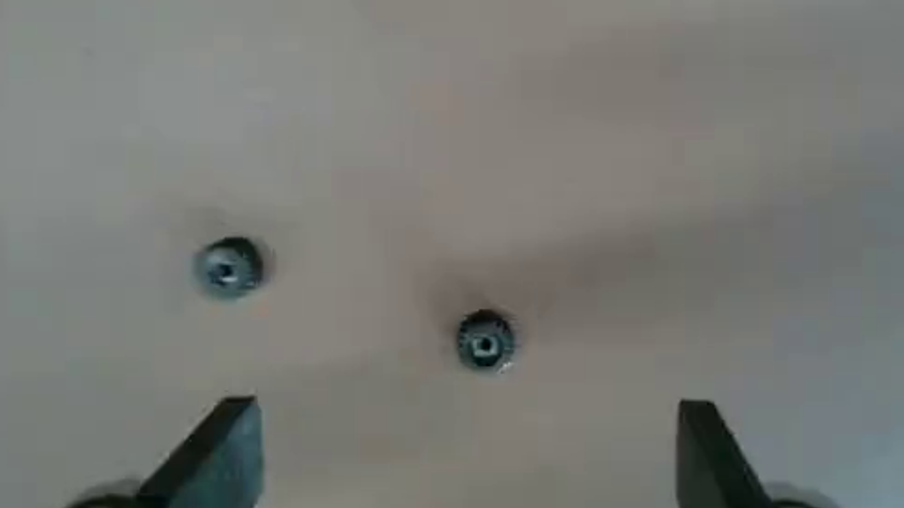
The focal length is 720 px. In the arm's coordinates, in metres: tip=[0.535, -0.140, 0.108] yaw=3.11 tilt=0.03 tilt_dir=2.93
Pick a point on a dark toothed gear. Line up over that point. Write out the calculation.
Dark toothed gear: pixel (485, 339)
Spot straight below the gripper: (485, 277)
Error right in the image ≈ 0.000 m
Error up in the image ≈ -0.022 m
Image right, in the arm's axes = (cos(yaw), sin(yaw)) = (cos(3.11), sin(3.11)) = (-1.000, 0.032)
Image up, in the arm's axes = (-sin(yaw), cos(yaw)) = (-0.032, -1.000)
Move = error right × image right + error up × image up = 0.000 × (-1.000, 0.032) + (-0.022) × (-0.032, -1.000) = (0.001, 0.022) m
Goal = tip + move = (0.535, -0.140) + (0.001, 0.022) = (0.536, -0.118) m
Distance to move = √(0.001² + 0.022²) = 0.022 m
Lined up already (within 0.02 m)? 0.022 ≥ 0.02, so no
